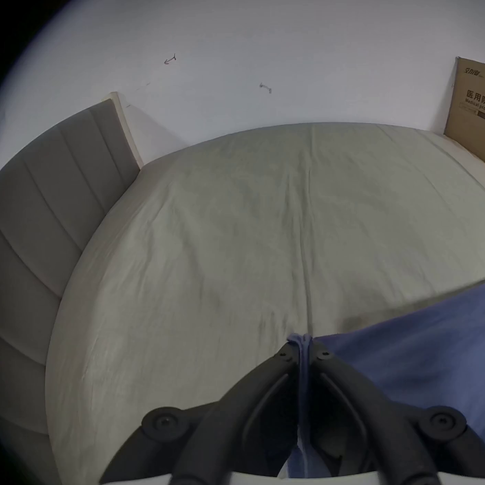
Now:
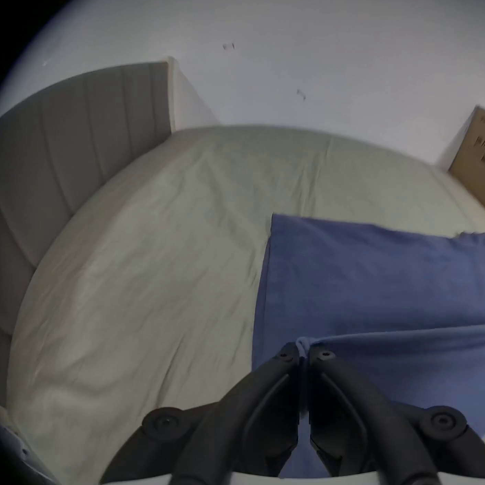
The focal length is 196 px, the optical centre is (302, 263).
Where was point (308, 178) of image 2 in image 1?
[297, 190]
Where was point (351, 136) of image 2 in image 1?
[333, 119]
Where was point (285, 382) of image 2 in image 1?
on the gripper
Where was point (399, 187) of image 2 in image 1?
[405, 171]
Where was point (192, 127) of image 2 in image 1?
[160, 157]
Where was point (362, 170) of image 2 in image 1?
[358, 159]
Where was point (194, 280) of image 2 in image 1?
[191, 383]
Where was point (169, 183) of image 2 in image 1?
[139, 241]
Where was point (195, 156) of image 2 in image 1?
[163, 194]
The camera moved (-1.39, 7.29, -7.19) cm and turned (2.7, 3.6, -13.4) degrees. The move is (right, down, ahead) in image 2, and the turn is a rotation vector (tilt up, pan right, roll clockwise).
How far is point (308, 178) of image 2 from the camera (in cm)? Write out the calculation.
Same point in image 1: (297, 190)
Lens distortion: too large to triangulate
Depth ≈ 40.1 cm
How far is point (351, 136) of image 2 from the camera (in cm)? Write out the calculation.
Same point in image 1: (333, 119)
Lens distortion: too large to triangulate
Depth ≈ 78.5 cm
